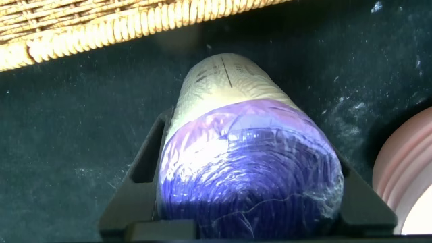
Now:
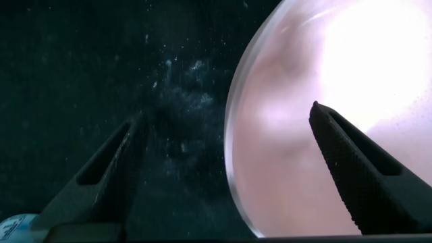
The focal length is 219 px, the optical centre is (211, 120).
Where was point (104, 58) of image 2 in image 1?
[301, 85]
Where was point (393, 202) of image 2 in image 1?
on the gripper
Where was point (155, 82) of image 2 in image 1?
[326, 110]
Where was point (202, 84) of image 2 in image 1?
[356, 120]
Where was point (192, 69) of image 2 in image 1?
[355, 107]
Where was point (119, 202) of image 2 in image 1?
on the gripper
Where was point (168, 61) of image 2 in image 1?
[343, 98]
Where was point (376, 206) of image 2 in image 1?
on the gripper
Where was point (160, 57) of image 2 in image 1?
[339, 94]
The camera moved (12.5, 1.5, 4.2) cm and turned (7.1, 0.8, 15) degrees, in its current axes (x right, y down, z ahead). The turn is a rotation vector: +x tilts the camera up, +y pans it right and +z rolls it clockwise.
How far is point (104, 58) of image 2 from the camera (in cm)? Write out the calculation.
Same point in image 1: (301, 85)
Lens distortion: small
Without the rotation = (301, 85) rotated by (-7.1, -0.8, -15) degrees = (288, 91)
Parallax in x = 288 - 104 = 184 px
Pixels from centre = 288 - 211 = 77 px
Depth = (focal length * move right - pixels from centre * move ahead) / parallax = (219 * 12.5 - 77 * 4.2) / 184 = (2737.5 - 323.4) / 184 = 2414.1 / 184 = 13.1 cm
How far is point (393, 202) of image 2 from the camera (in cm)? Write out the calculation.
Same point in image 1: it moves with the camera, so can't triangulate
Depth: about 6.7 cm
